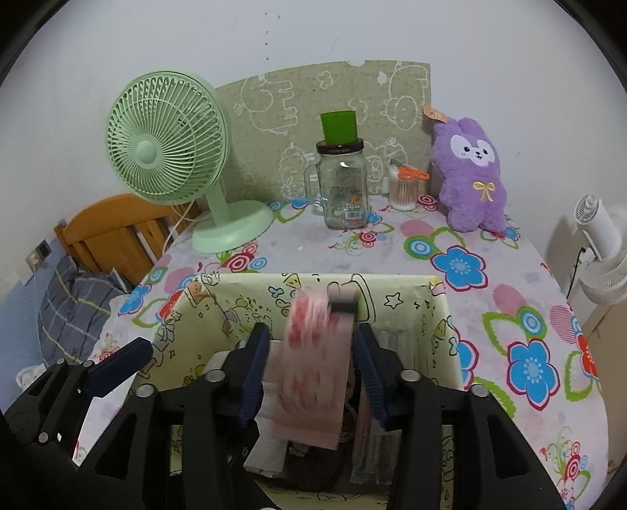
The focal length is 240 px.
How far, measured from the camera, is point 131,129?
0.710 feet

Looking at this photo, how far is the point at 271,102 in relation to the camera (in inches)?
15.14

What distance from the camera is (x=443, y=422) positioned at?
6.4 centimetres

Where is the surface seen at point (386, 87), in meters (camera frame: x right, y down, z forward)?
(0.136, -0.332, 0.335)

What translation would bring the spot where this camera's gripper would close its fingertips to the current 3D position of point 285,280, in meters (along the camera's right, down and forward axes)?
(-0.020, -0.028, 0.043)

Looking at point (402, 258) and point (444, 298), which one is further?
point (402, 258)

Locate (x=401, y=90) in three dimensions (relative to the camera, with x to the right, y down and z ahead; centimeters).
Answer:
(16.5, -32.9, 33.1)

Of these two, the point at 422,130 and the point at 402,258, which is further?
the point at 422,130

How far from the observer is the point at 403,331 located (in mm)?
176

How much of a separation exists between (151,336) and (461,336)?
0.380 m

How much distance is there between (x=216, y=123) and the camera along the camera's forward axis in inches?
9.73

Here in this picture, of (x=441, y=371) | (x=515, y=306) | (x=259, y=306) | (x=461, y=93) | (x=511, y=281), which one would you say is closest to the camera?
(x=441, y=371)

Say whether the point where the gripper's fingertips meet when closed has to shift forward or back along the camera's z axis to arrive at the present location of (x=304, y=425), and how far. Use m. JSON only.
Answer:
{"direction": "back", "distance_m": 0.031}

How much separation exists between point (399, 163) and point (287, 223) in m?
0.247

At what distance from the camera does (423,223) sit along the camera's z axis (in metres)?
0.369

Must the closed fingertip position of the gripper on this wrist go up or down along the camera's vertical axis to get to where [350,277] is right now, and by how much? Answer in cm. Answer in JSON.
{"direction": "up", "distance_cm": 3.0}

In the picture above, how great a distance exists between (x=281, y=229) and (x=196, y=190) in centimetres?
16.4

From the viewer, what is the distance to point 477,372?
0.570ft

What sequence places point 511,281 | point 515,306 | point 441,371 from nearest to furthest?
point 441,371
point 515,306
point 511,281

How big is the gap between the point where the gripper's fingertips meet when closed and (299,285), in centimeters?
4.9

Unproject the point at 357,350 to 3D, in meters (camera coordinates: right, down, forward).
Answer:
(0.021, 0.037, 0.103)

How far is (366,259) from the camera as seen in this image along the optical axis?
32.4 centimetres

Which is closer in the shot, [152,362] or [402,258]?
[152,362]

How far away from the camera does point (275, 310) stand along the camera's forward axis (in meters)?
0.188

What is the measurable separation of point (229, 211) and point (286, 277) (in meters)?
0.349

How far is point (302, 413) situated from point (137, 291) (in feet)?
1.306

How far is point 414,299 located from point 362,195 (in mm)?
227
